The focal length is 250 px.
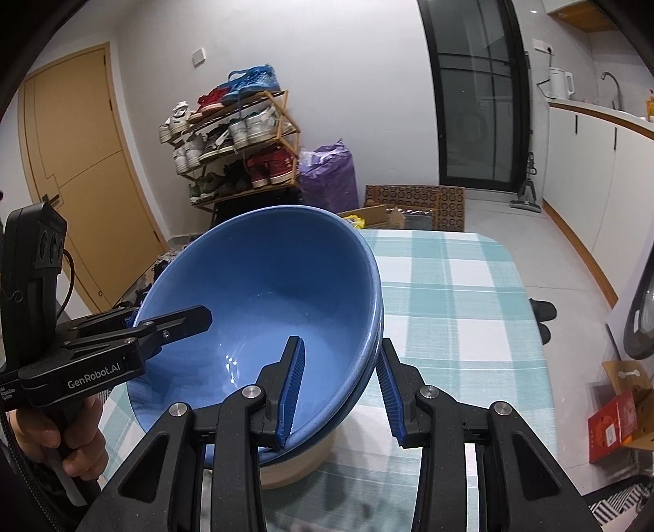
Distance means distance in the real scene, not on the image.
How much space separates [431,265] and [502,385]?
261 millimetres

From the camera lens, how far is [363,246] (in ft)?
0.433

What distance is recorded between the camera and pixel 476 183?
1.596m

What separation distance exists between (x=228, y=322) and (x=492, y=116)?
6.478ft

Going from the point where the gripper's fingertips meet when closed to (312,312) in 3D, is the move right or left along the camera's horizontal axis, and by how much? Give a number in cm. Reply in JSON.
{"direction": "left", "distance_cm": 2.0}

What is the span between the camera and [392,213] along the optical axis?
1027 mm

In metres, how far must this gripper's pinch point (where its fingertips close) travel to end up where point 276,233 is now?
0.106

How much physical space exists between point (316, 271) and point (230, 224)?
0.262 feet

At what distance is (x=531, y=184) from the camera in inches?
53.02

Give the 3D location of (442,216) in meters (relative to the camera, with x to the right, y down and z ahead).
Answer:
(0.504, -0.326, 1.115)

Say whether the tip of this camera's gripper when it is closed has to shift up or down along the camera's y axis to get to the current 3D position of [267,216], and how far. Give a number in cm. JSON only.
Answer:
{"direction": "up", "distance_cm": 8.7}

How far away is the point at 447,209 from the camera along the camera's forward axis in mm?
1097

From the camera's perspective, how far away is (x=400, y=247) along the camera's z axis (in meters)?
0.509

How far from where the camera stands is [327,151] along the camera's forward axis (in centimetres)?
101.1

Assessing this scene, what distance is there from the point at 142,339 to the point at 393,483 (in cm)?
25.5

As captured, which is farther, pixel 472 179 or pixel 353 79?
pixel 472 179

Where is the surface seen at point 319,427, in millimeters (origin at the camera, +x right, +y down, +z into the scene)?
(-7, 52, 79)

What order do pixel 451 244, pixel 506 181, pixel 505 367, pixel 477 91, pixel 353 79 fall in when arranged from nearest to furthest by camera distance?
pixel 505 367, pixel 451 244, pixel 353 79, pixel 477 91, pixel 506 181

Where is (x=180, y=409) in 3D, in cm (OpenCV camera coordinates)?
(-5.1, 4.1, 6.2)

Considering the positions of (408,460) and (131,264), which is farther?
(131,264)

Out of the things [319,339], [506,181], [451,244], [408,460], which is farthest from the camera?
[506,181]

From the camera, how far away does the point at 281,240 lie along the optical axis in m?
0.187

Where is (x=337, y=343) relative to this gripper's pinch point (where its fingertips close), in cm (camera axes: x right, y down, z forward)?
(-0.2, 0.2, 2.9)

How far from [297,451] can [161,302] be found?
0.154m

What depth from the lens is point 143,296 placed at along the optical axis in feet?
3.915

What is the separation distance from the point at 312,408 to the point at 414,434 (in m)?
0.095

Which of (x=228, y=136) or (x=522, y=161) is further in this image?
(x=522, y=161)
